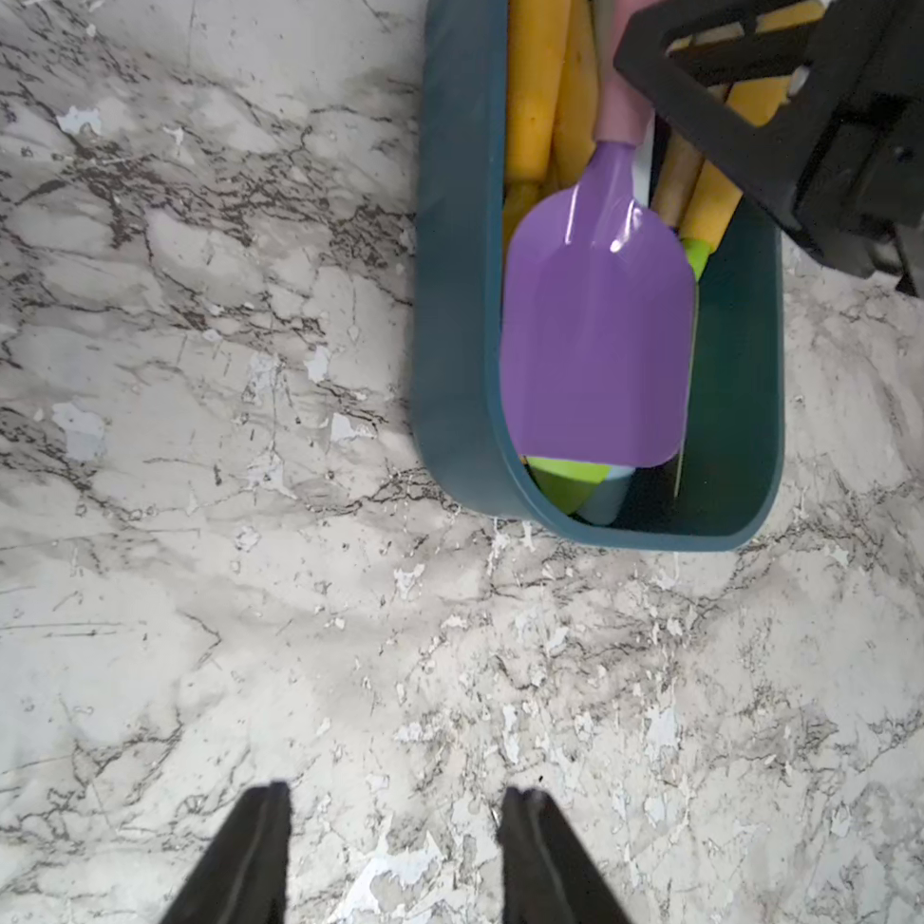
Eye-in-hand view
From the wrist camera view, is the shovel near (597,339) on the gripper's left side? no
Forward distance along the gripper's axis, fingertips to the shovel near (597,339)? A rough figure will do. 6 in
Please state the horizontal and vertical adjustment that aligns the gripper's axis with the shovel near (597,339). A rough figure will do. right: 3 in, up: 1 in
